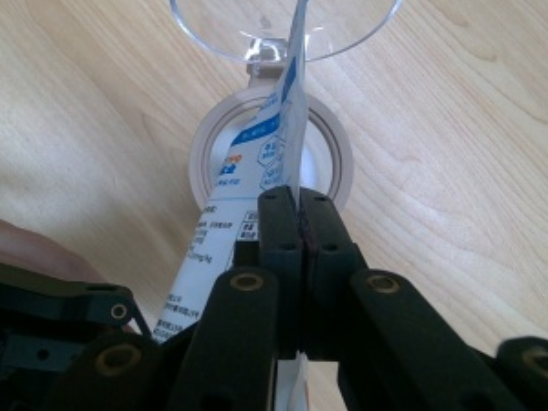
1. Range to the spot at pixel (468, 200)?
11.7 inches
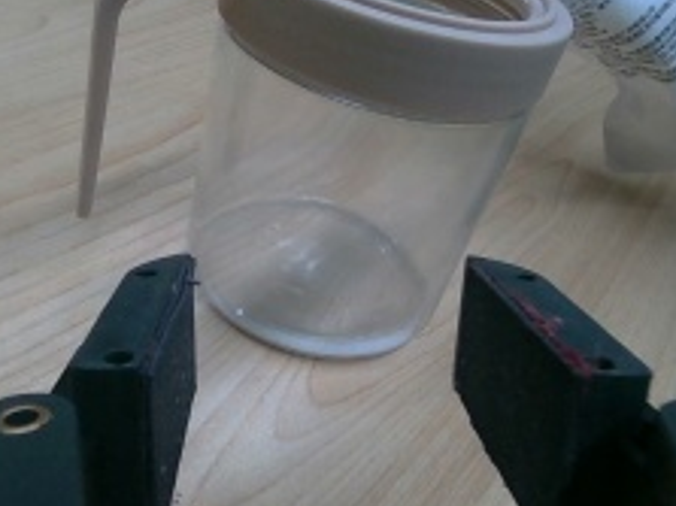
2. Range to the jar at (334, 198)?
5.9 inches
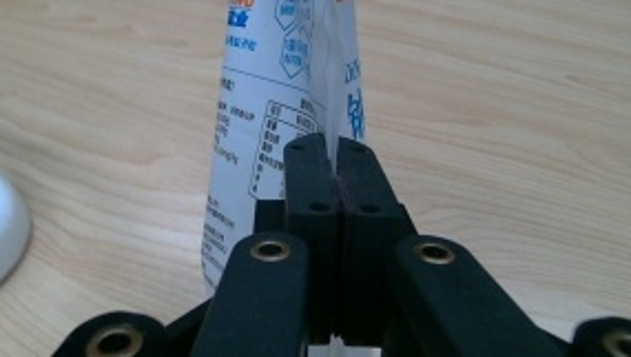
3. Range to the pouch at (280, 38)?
4.7 inches
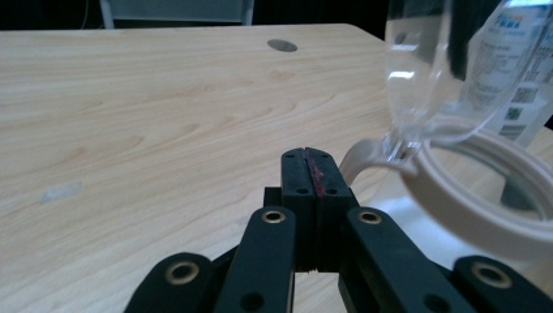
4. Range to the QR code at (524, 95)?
10.5 inches
